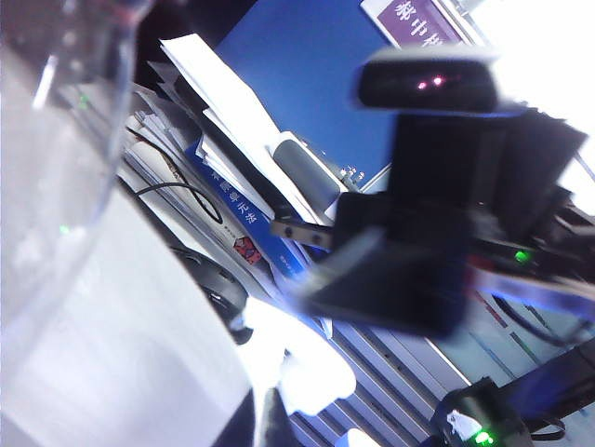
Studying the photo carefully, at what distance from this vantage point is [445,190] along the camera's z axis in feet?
0.68

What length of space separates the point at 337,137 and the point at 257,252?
281mm

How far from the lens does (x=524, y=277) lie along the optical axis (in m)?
0.18

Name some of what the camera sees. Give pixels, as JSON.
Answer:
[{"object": "tissue", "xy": [302, 358]}]

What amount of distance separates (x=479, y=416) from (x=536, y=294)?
0.29 meters

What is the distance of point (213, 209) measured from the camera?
1.520 ft

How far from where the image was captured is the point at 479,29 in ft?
2.35

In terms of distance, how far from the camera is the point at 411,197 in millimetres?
216

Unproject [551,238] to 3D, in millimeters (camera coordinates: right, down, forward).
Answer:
(158, 9, 272)

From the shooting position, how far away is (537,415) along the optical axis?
1.331 ft

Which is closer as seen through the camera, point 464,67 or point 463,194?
point 464,67

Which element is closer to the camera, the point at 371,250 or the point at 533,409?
the point at 371,250

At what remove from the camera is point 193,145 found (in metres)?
0.49

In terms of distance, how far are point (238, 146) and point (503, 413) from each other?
38.3 cm

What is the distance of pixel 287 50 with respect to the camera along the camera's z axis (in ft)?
2.22

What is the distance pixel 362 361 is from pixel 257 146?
0.56 metres

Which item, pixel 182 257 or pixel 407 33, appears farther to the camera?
pixel 407 33

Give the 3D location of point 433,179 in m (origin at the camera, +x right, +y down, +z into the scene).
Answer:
(0.063, -0.022, 0.208)
